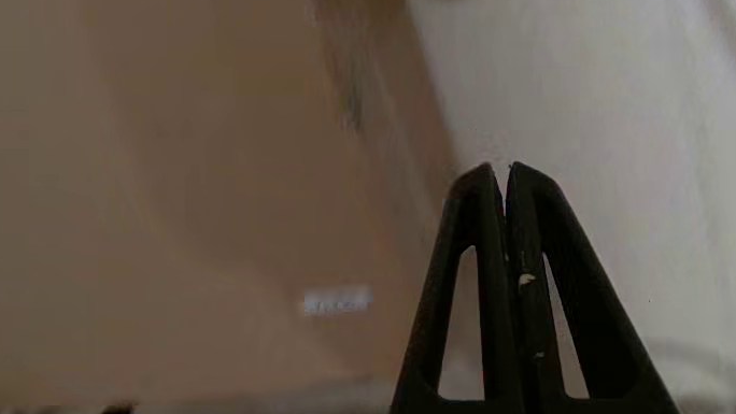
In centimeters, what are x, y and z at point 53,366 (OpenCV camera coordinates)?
(-20.6, 10.5, 48.1)

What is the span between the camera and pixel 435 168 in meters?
0.429

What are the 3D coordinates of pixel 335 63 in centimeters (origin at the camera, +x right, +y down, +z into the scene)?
(-1.4, -6.4, 31.6)

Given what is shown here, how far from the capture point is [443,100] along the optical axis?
1.519 feet

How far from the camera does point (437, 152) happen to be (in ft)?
1.441

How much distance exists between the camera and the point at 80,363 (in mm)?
472

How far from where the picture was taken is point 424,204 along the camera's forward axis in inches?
15.57

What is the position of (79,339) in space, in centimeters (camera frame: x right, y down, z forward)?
(-18.2, 8.4, 46.0)

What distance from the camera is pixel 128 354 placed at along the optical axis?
0.453 meters

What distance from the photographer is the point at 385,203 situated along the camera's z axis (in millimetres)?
344

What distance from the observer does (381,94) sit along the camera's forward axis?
36.2 centimetres

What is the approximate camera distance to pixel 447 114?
467 millimetres
